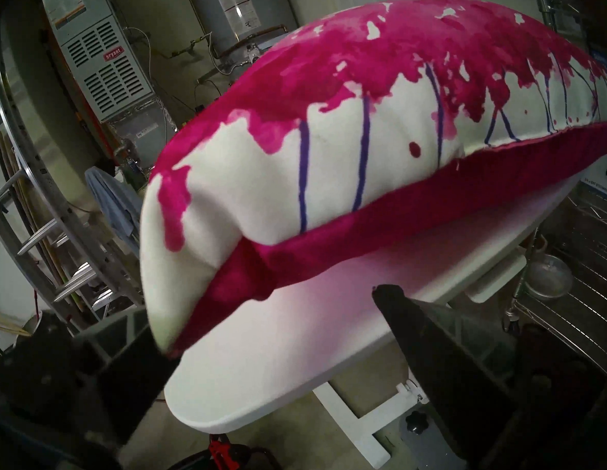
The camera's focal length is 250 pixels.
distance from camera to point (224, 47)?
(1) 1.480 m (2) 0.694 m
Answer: (1)
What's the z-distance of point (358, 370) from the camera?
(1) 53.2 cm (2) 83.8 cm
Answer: (2)
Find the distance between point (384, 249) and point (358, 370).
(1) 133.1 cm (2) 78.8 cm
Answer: (2)
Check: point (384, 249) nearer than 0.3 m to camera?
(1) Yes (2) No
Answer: (1)
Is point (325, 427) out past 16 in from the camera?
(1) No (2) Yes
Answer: (2)
